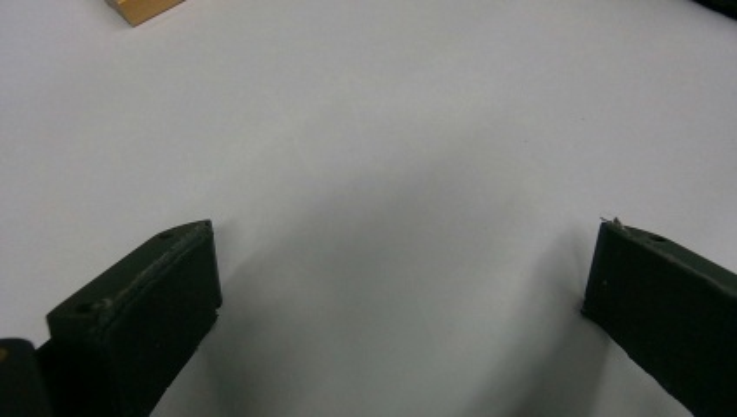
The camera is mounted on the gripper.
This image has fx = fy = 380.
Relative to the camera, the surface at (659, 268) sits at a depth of 0.071 metres.
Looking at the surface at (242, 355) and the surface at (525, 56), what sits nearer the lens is the surface at (242, 355).
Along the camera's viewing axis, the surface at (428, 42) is 0.148 metres out.
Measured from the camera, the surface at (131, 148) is 0.127 metres away.
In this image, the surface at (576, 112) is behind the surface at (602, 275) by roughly 0.047 metres.
